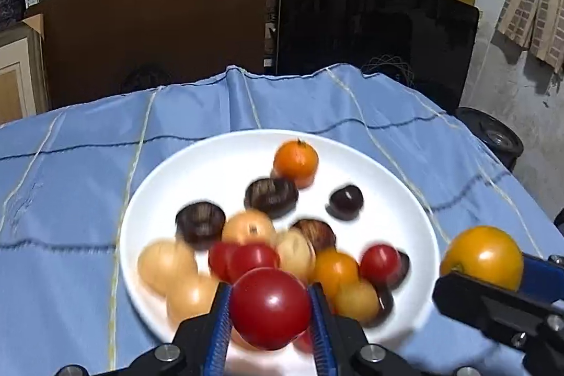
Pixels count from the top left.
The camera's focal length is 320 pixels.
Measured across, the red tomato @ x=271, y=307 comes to 2.8cm.
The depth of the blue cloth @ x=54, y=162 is 33.4cm.
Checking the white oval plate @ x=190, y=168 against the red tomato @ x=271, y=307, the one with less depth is the red tomato.
